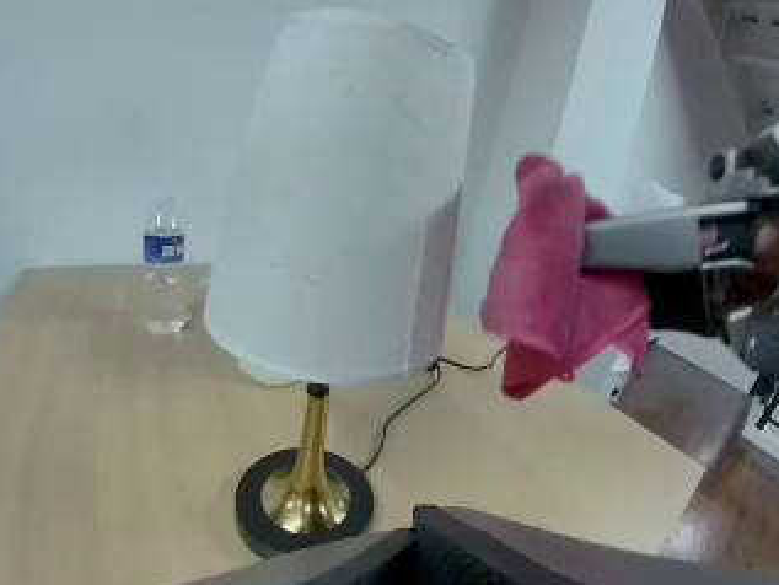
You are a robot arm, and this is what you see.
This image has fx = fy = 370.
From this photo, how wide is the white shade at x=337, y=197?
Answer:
~11.3 centimeters
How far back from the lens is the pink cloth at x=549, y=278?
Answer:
~16.9 centimeters
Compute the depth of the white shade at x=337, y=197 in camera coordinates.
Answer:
~15.8 centimeters
